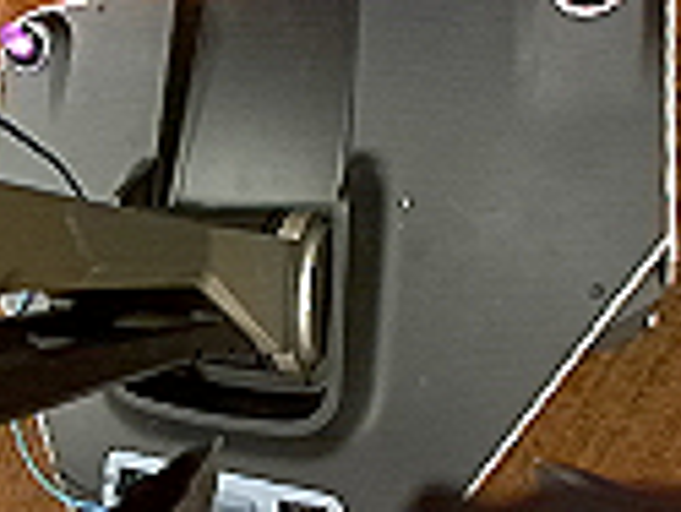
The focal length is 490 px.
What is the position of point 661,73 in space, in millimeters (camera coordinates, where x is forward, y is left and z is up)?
(367, -225, 129)

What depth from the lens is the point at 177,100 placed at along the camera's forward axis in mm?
471

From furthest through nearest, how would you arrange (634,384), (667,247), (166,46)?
(634,384)
(166,46)
(667,247)

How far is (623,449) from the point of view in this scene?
589mm

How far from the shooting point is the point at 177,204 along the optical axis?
46.5 cm

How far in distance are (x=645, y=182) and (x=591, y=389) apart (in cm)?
33.8

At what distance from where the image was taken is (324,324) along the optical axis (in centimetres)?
36.1

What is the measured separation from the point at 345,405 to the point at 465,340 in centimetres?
10.4

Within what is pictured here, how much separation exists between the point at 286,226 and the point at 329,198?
8.8 centimetres

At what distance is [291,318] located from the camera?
326mm

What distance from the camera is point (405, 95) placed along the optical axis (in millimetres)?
402

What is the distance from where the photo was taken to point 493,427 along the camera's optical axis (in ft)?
1.220

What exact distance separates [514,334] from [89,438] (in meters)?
0.386

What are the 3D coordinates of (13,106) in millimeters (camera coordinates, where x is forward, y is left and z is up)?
(495, 347, 160)

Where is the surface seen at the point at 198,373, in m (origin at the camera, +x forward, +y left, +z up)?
(0.441, 0.130, -0.107)

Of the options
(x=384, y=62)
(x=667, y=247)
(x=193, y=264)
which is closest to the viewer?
(x=193, y=264)

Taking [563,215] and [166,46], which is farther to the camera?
[166,46]

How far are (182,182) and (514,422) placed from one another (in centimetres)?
35.4

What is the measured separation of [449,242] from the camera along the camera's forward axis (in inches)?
15.21

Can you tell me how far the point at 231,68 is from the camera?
0.482 meters

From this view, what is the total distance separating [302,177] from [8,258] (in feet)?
1.012

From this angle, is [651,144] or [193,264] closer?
[193,264]

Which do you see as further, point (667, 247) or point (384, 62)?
point (384, 62)
